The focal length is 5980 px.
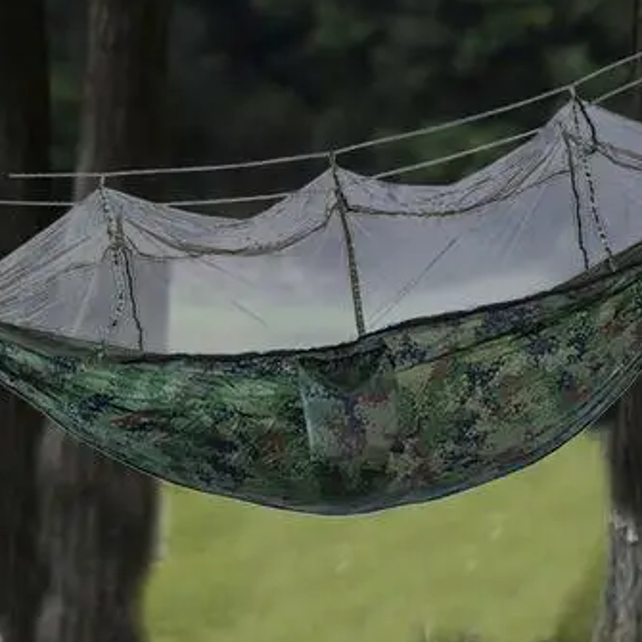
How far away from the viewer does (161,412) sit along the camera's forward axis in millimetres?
10444

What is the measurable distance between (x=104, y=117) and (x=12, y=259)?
8983 millimetres

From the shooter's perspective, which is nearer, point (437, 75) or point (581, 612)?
point (581, 612)

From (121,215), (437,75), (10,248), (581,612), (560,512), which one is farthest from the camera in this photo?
(437,75)

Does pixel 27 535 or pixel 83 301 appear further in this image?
pixel 27 535

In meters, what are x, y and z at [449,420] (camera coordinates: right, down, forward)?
(0.22, 0.17, 10.31)

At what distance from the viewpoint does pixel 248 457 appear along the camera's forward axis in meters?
10.5

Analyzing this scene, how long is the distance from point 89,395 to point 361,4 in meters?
29.6

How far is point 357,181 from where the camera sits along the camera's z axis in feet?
39.6

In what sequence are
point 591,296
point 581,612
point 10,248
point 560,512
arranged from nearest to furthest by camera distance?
point 591,296 → point 10,248 → point 581,612 → point 560,512

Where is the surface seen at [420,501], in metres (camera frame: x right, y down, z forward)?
(0.18, 0.32, 10.56)

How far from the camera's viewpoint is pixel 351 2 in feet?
131

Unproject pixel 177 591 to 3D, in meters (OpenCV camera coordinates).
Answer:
(-0.59, 1.10, 24.43)

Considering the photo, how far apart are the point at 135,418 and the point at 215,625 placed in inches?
487

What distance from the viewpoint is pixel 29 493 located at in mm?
18553

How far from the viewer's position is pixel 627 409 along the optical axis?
1834 cm

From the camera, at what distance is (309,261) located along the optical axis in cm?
1217

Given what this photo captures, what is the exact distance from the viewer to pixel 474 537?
88.0ft

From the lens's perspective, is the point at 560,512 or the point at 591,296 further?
the point at 560,512

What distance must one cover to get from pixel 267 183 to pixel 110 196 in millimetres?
31192

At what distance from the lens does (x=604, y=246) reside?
11.4 metres

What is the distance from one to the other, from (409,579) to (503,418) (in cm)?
1488

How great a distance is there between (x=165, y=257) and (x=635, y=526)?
628 centimetres
